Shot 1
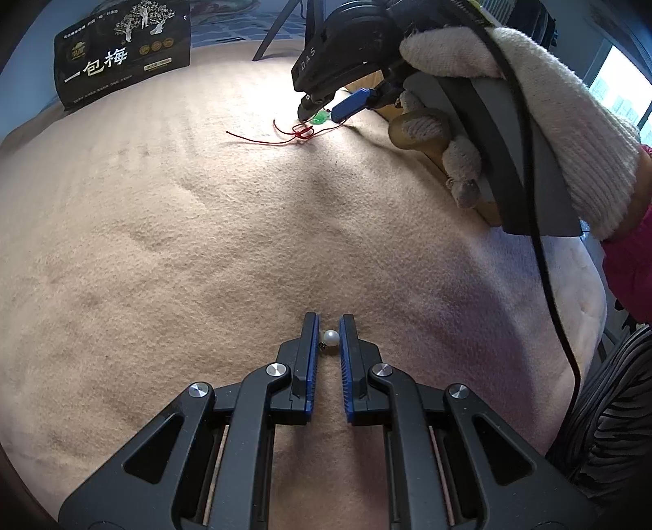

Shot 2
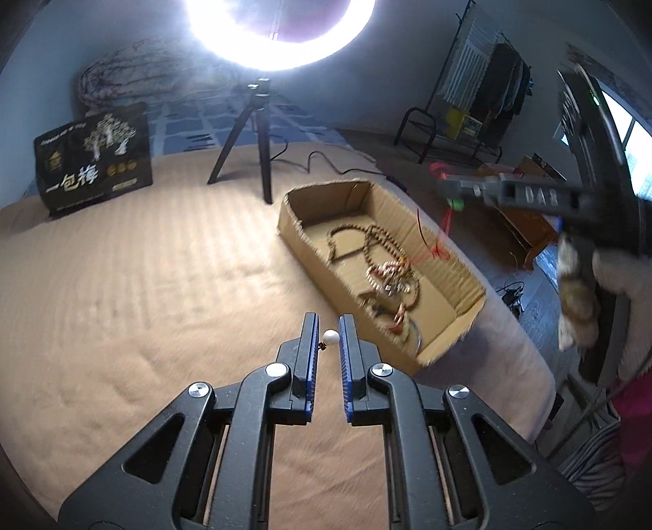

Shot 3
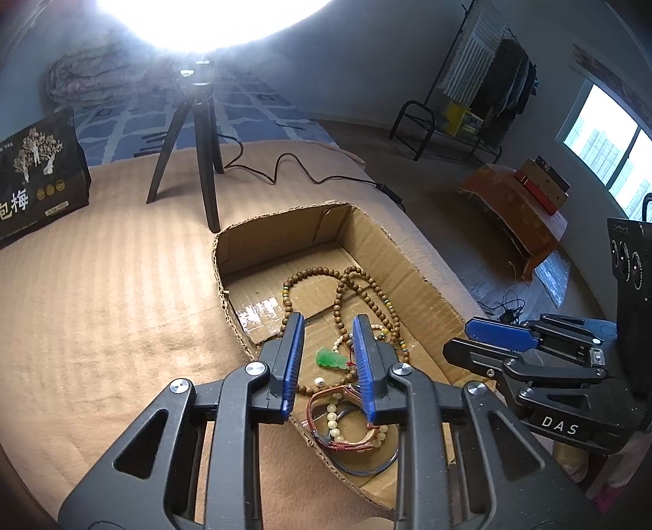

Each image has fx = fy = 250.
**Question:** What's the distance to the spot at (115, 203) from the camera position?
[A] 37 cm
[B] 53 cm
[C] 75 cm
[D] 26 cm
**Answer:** [D]

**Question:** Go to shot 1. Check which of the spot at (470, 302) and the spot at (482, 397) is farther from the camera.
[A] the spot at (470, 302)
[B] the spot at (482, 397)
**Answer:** [A]

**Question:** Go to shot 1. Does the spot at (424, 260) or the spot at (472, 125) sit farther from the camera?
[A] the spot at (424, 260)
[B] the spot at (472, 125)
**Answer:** [A]

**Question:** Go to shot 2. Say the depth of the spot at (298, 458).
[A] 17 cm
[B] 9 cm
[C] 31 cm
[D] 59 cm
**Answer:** [A]

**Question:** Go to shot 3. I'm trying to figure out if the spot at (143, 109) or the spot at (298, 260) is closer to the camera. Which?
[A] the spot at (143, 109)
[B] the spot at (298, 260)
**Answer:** [B]

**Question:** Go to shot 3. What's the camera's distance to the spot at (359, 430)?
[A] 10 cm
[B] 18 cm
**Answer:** [B]

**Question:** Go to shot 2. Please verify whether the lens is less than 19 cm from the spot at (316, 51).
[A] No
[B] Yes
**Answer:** [A]

